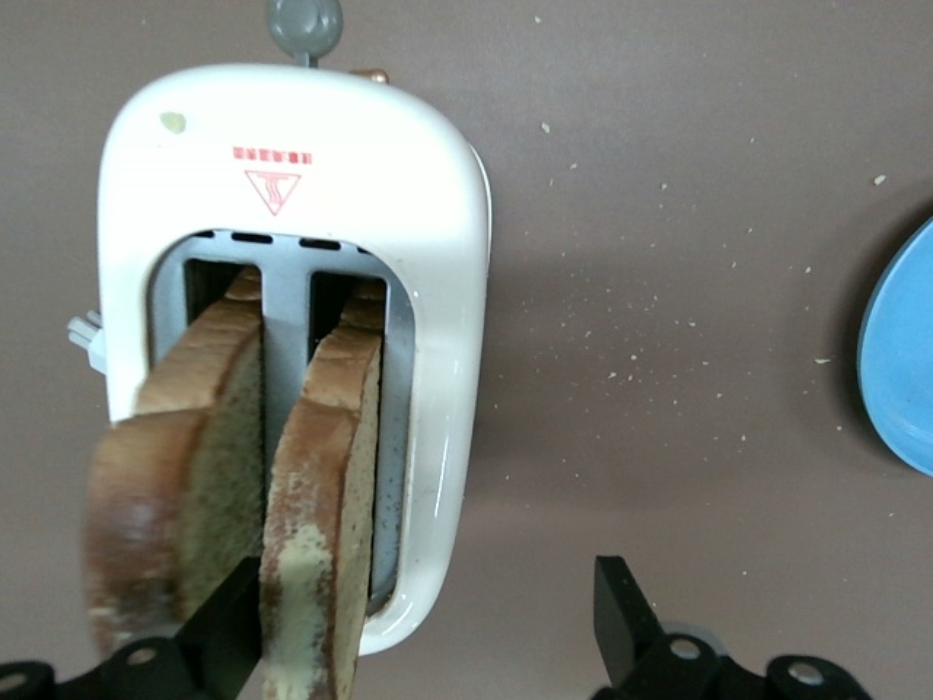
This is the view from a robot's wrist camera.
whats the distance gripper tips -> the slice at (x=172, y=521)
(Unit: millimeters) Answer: The fingertips are 72 millimeters from the slice at (x=172, y=521).
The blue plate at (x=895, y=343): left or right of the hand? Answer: Right, as far as I can tell.
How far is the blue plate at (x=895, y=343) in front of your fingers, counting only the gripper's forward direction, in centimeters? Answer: About 18.9 centimeters along the axis.
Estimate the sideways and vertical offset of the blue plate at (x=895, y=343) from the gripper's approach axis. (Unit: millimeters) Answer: The in-plane displacement from the gripper axis to the blue plate at (x=895, y=343) amounts to 273 millimeters to the right and 54 millimeters up.
